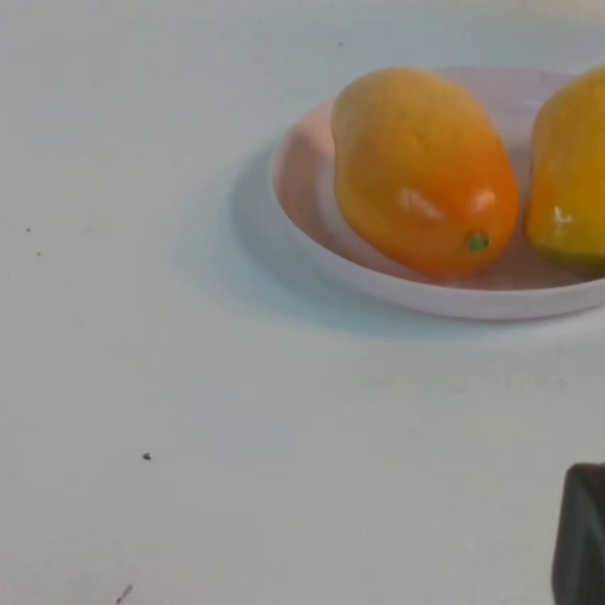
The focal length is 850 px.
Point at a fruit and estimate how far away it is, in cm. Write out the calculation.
Location: (421, 168)
Edge pixels: (333, 177), (511, 168)
Size in the image = √((511 - 333)² + (177 - 168)²) = 178 px
Physical size ≈ 6.6 cm
Depth = focal length × physical size / size in the image = 850 × 6.6 / 178 = 31.5 cm
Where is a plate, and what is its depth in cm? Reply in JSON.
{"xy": [307, 180], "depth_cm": 38.3}
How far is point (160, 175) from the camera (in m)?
0.418
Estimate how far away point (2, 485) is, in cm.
28.2
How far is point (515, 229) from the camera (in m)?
0.341
